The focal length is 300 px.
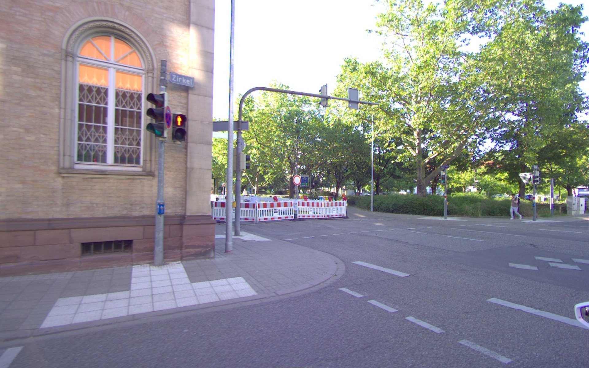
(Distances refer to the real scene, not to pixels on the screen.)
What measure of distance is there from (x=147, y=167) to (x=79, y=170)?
1.14 metres

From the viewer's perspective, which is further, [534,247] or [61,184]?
[534,247]

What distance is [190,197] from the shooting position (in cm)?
658

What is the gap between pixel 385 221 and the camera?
51.5 feet

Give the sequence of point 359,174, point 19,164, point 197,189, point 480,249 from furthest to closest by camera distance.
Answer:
1. point 359,174
2. point 480,249
3. point 197,189
4. point 19,164

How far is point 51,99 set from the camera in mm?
5371

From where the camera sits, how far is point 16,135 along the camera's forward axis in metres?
5.13

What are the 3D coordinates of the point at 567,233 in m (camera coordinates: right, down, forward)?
(10.31, 1.74, 11.52)

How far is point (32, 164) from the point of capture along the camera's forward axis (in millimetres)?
5252

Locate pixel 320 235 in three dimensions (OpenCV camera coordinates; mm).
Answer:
(827, 1641, 10444)

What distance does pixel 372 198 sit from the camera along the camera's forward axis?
27.6 meters

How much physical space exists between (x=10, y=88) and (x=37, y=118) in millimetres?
567

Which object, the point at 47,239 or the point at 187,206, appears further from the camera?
the point at 187,206

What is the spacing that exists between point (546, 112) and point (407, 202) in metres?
10.4

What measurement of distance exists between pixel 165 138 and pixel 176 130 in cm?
27

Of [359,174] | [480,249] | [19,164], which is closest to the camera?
[19,164]

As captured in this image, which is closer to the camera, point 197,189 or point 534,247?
point 197,189

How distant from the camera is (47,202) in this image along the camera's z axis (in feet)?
17.6

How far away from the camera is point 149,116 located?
5.95 m

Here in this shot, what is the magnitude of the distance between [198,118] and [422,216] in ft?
56.9

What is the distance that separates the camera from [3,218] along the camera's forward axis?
5050mm

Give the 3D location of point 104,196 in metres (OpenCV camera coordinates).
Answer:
(-3.68, 0.19, 5.78)

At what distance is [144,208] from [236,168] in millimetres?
4924
